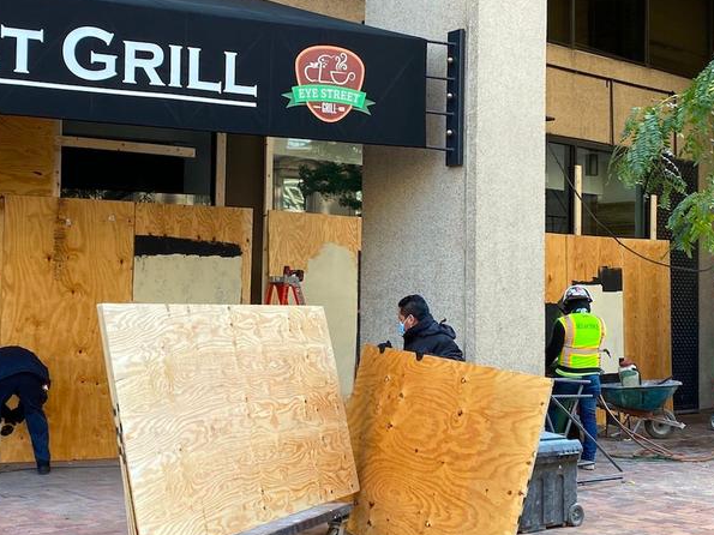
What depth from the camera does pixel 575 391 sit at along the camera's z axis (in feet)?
35.8

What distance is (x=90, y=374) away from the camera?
10322 millimetres

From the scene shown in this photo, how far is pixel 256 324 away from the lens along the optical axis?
270 inches

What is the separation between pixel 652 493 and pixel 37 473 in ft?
18.9

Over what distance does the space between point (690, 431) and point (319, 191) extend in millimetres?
6718

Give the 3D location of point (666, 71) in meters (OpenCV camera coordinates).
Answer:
(4.88, -3.12, 17.49)

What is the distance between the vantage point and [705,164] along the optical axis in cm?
1770

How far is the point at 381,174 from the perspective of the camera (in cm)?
1002

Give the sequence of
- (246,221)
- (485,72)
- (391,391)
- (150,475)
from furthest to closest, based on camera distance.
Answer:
(246,221) > (485,72) > (391,391) > (150,475)

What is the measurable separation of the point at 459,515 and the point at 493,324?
9.90ft

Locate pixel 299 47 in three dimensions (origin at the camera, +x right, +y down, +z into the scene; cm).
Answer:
(-48, -182, 876)

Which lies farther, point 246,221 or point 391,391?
point 246,221

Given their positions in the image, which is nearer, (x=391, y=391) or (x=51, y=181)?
(x=391, y=391)

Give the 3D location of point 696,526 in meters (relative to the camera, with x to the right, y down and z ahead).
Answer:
(2.67, 2.05, 8.69)

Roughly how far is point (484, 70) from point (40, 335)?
16.0 feet

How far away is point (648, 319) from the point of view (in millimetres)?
15846

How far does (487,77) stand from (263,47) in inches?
80.7

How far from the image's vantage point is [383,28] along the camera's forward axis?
10095 millimetres

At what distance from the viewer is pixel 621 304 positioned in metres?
15.2

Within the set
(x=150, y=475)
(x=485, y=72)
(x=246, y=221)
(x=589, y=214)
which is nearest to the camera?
(x=150, y=475)

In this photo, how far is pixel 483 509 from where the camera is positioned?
6216mm

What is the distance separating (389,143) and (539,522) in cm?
337

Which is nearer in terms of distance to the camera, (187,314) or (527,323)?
(187,314)
